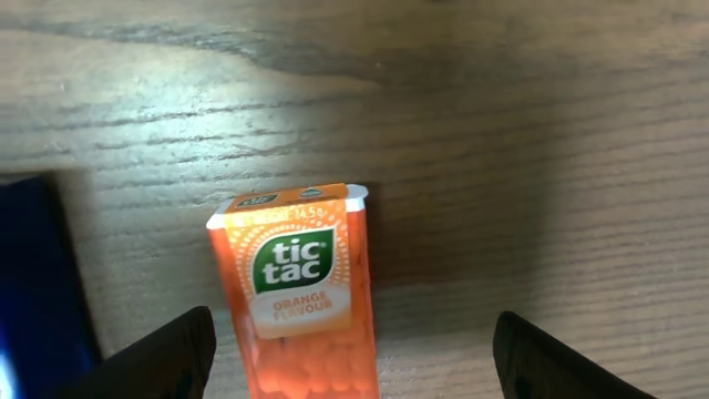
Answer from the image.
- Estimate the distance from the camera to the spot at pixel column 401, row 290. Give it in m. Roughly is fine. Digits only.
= 0.11
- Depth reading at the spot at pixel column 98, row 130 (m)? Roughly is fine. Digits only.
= 0.09
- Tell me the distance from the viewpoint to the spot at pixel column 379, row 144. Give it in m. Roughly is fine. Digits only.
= 0.10
